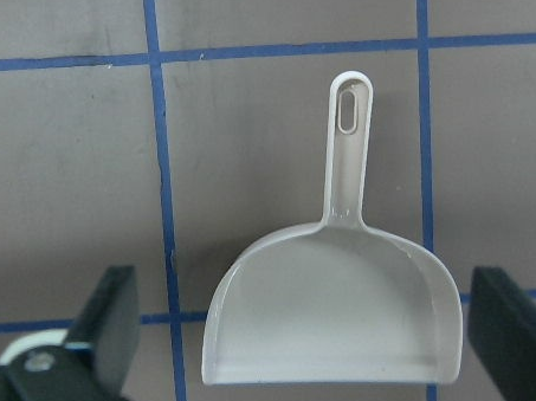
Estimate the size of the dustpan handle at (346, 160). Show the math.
Real size ≈ 13.5 cm
Opposite edges: (341, 226), (353, 71)
Apparent size = √((353 - 341)² + (226 - 71)²) = 155 px
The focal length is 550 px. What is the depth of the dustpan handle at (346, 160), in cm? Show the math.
Distance = focal length · real size / apparent size = 550 · 13.5 / 155 = 47.9 cm
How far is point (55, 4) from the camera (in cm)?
47.4
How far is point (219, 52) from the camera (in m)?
0.478
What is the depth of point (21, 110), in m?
0.480
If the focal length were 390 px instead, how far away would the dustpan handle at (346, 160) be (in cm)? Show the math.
Distance = focal length · real size / apparent size = 390 · 13.5 / 155 = 34.0 cm
